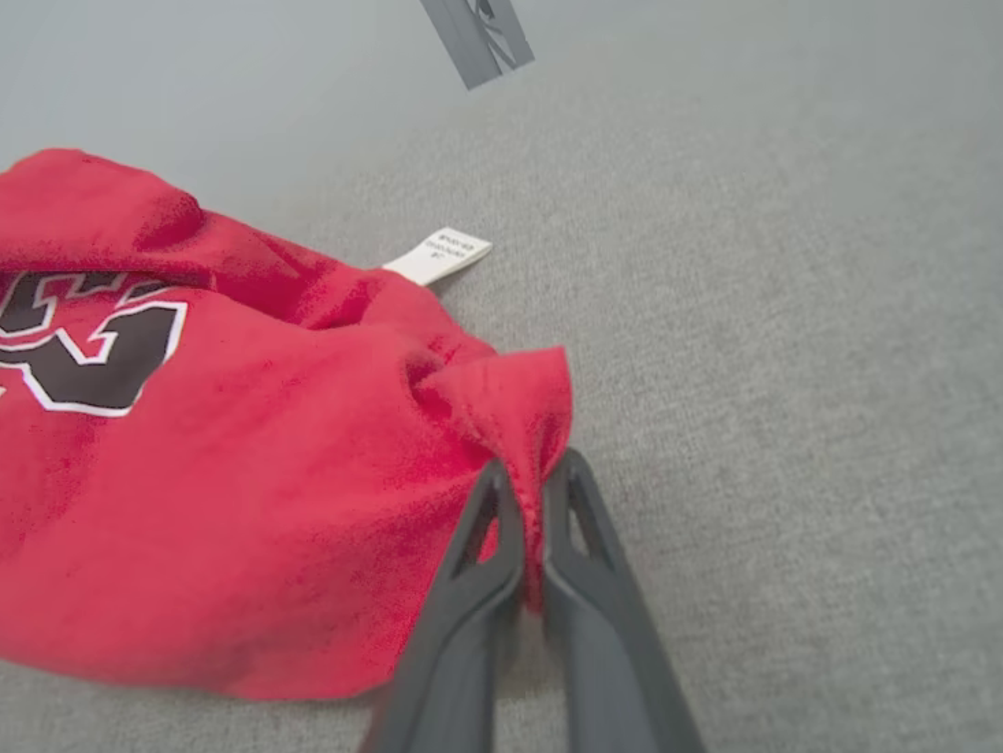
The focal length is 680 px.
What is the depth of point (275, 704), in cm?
14.7
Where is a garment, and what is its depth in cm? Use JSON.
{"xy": [175, 422], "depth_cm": 17.1}
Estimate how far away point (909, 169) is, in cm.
18.3
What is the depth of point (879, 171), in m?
0.19
